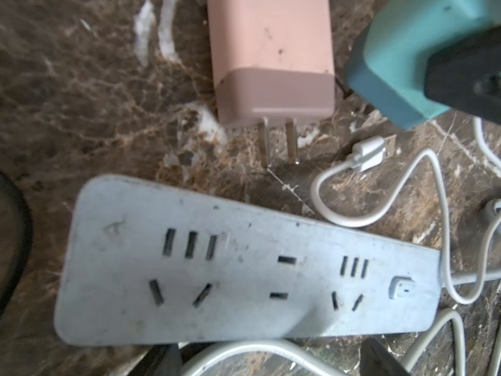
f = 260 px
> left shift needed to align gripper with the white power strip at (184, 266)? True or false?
True.
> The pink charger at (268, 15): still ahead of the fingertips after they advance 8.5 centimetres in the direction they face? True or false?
False.
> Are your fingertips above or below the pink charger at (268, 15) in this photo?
Below.
